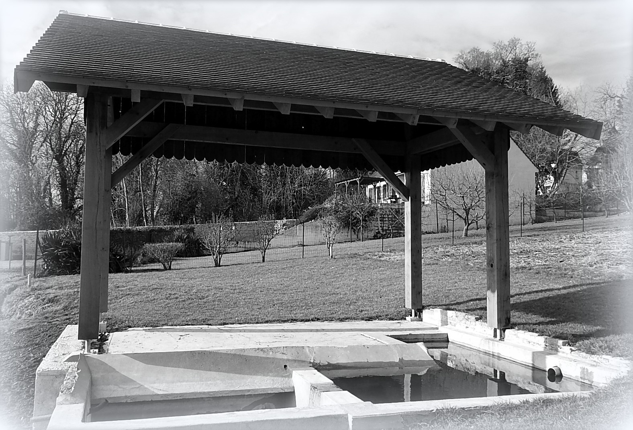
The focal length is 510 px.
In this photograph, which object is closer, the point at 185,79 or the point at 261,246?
the point at 185,79

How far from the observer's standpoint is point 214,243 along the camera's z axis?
18.3 meters

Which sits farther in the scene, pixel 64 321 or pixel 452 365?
pixel 64 321

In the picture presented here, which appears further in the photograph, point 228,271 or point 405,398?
point 228,271

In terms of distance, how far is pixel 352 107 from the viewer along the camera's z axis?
673cm

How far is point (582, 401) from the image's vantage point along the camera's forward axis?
15.2 feet

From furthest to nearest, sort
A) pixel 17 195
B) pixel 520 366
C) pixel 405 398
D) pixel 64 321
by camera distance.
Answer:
pixel 17 195, pixel 64 321, pixel 520 366, pixel 405 398

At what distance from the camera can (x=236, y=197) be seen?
28906 millimetres

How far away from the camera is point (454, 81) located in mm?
9016

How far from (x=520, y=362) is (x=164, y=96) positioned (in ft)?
19.6

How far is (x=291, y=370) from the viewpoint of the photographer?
6.45 meters

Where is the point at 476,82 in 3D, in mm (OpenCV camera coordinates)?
(2890, -2406, 9156)

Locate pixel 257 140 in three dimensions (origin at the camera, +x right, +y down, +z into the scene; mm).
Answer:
(-1061, -1340, 9125)

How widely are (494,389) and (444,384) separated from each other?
60 cm

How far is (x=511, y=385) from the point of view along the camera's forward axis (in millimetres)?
6094

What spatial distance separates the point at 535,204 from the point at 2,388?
24988mm

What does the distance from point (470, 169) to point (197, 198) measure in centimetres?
1429

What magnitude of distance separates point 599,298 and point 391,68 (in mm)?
6499

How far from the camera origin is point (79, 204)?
2639 cm

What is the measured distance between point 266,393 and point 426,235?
17.3 m

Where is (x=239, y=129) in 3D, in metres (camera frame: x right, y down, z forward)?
(-1.37, -1.52, 9.02)

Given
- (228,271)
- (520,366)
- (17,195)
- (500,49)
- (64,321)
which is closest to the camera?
(520,366)

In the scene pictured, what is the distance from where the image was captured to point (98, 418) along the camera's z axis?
5.25 metres
